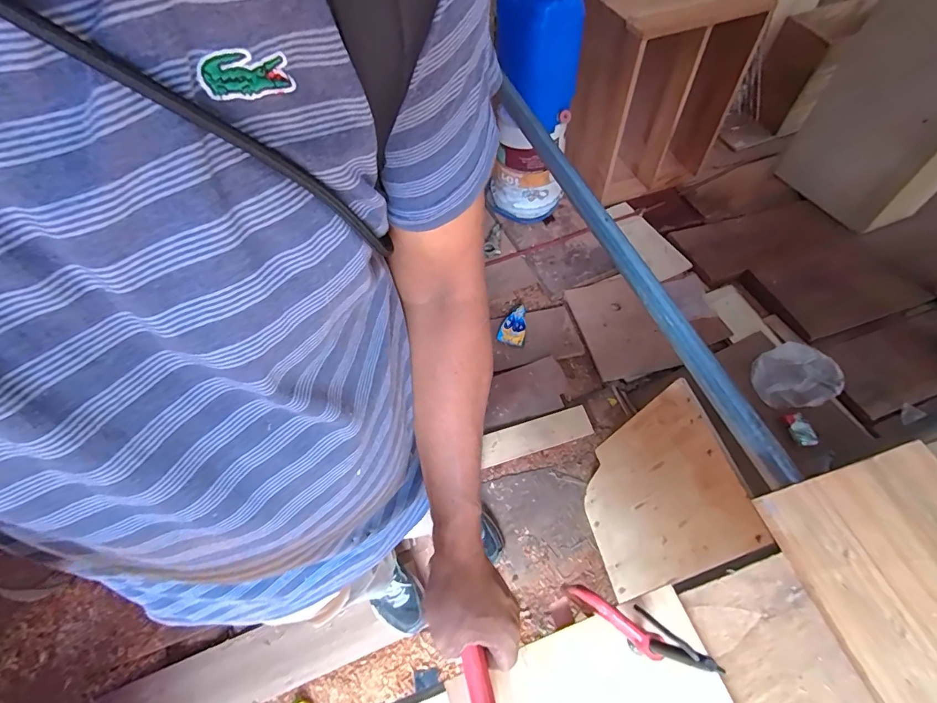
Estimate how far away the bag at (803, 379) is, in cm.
128.7
